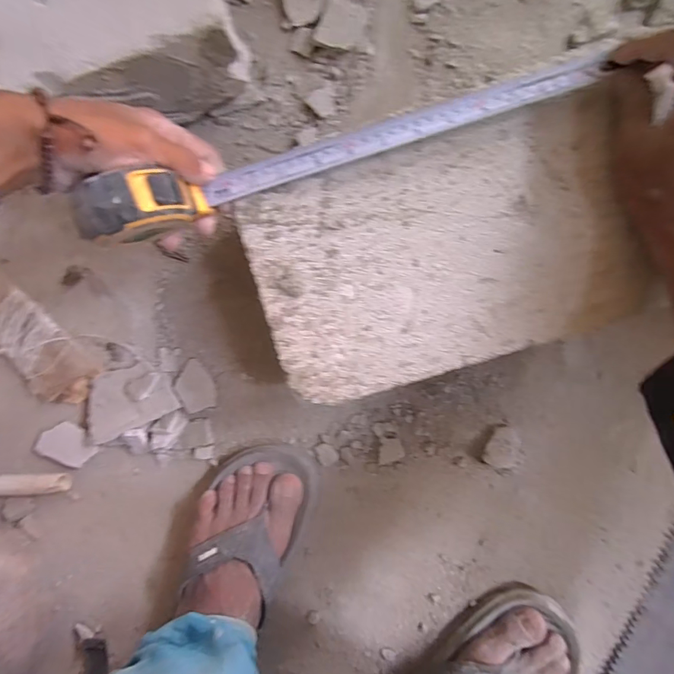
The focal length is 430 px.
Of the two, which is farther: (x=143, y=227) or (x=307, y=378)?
(x=307, y=378)

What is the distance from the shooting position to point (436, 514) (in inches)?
17.72

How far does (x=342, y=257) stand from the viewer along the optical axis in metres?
0.340

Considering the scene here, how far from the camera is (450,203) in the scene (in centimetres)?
33.1

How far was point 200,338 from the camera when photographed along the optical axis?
1.553 ft

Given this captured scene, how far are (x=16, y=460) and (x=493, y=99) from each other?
24.13 inches

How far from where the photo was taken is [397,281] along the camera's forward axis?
33.7cm

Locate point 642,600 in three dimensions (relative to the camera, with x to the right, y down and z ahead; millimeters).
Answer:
(299, 258, 424)

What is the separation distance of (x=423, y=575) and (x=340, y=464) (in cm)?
14.4

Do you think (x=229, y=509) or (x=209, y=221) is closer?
(x=209, y=221)

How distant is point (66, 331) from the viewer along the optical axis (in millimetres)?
484

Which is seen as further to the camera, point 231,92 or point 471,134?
point 231,92

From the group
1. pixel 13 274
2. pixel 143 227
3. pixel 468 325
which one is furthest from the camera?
pixel 13 274

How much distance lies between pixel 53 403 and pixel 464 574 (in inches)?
19.35

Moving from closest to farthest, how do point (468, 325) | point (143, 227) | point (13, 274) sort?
1. point (143, 227)
2. point (468, 325)
3. point (13, 274)

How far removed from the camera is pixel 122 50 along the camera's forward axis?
1.125 feet

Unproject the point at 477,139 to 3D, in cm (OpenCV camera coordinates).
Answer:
(10.6, -14.9, 32.7)

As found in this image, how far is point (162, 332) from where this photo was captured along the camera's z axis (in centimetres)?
47.7

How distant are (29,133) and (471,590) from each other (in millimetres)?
533

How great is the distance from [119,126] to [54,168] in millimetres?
50

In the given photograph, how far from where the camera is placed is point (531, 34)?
0.416 m

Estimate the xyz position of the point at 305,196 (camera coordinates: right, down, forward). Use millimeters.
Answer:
(-24, -110, 340)

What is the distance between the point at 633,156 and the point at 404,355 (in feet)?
0.679
